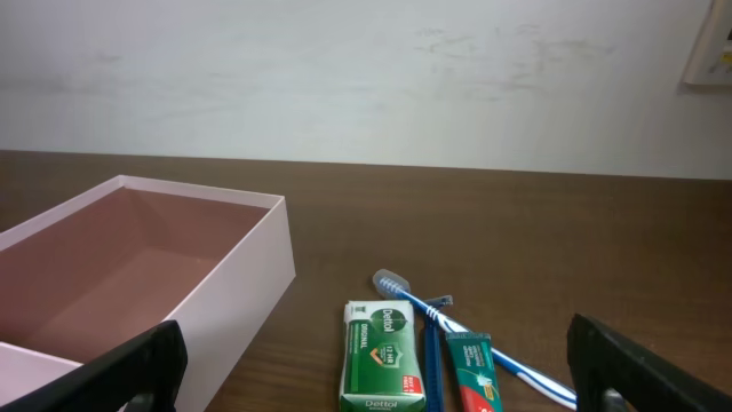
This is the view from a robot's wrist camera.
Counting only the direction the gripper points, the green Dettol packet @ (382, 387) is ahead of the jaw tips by 3.7 in.
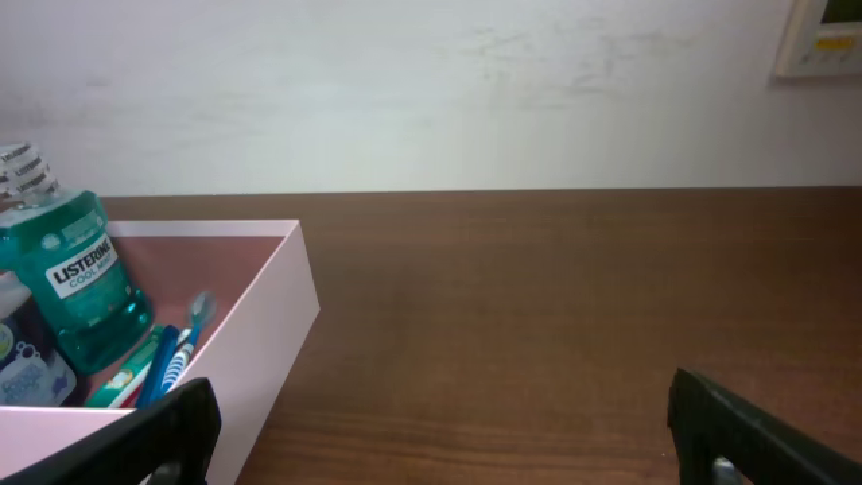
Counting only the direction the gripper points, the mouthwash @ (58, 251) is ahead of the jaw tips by 7.9 in.
